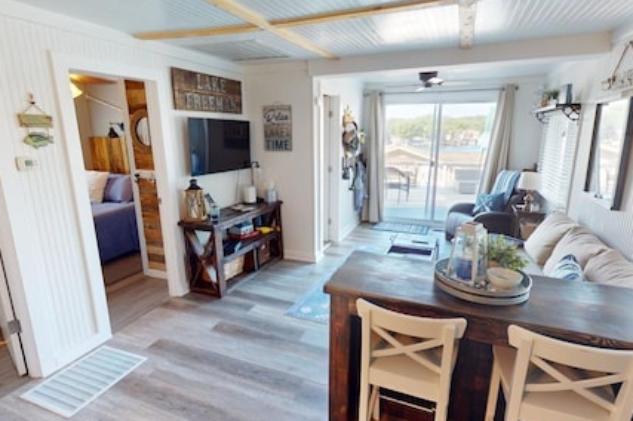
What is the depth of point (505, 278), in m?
1.518
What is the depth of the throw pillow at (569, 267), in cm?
223.2
